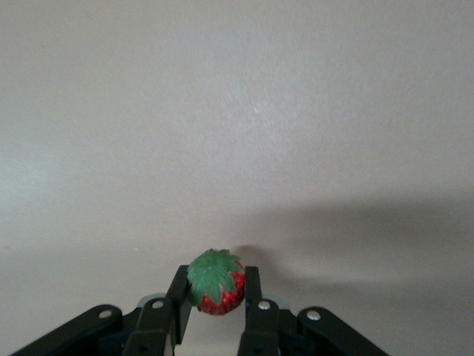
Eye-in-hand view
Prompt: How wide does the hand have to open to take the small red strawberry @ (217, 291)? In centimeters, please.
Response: 2.8 cm wide.

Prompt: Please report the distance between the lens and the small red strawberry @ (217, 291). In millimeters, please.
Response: Looks like 135 mm.

